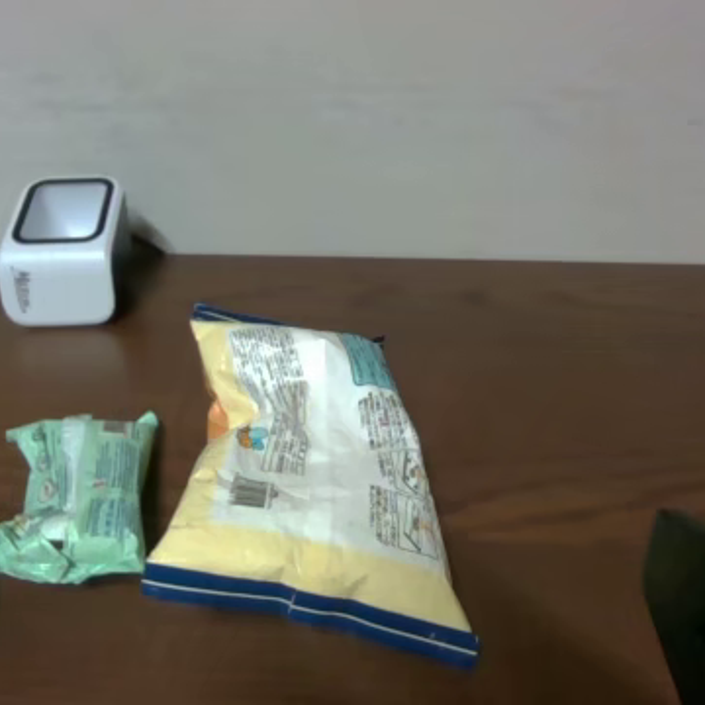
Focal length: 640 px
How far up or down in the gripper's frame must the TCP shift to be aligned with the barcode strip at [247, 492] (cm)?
down 9.3
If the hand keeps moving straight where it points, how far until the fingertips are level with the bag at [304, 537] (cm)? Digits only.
12.2
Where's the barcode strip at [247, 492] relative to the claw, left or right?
left
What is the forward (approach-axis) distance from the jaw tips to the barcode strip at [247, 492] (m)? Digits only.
0.145
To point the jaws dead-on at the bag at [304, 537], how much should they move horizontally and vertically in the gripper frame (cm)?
left 0.1, down 9.7
